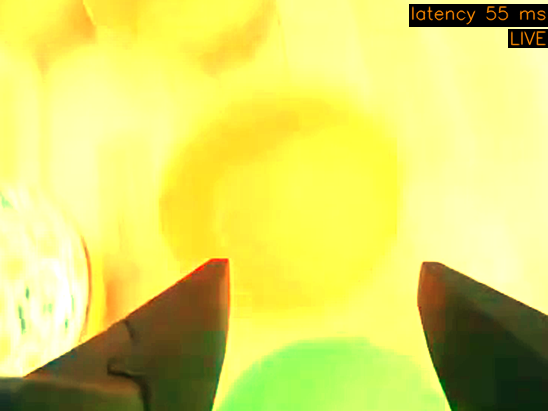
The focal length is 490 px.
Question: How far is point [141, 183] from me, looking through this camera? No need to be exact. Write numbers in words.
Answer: Thirty centimetres

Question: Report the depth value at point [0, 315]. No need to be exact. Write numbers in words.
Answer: Twenty-nine centimetres

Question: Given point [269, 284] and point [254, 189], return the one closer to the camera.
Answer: Point [269, 284]

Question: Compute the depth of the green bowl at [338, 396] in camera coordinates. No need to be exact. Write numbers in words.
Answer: Twenty-four centimetres

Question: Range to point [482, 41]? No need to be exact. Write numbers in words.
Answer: Twenty-seven centimetres

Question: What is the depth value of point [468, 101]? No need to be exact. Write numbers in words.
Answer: Twenty-six centimetres

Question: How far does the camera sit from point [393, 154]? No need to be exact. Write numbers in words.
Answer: Twenty-two centimetres

